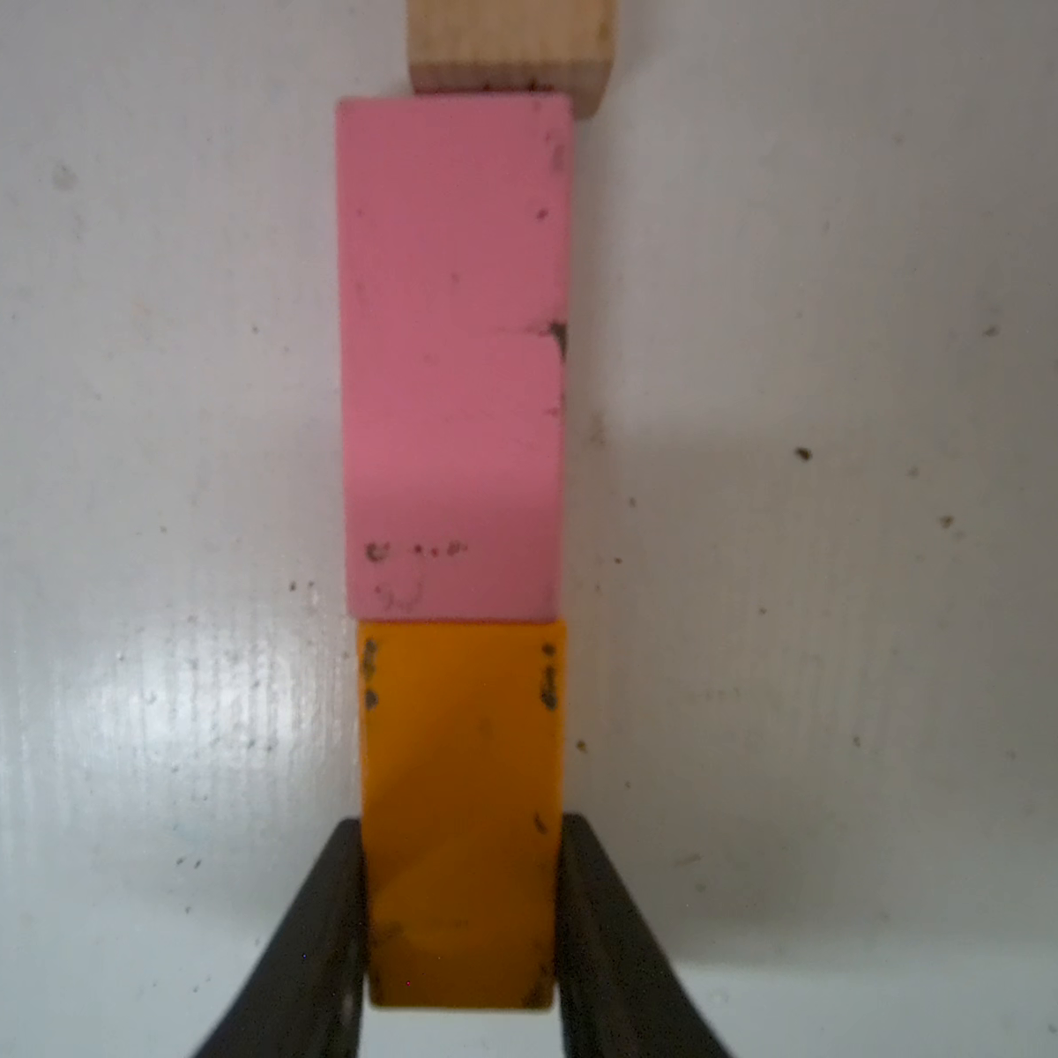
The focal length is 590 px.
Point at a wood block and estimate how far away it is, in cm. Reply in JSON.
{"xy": [478, 46], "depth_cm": 7.3}
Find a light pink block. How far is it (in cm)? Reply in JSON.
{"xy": [454, 167], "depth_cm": 7.4}
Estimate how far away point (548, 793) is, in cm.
8.2
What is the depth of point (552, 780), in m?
0.082
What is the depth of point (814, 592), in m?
0.099
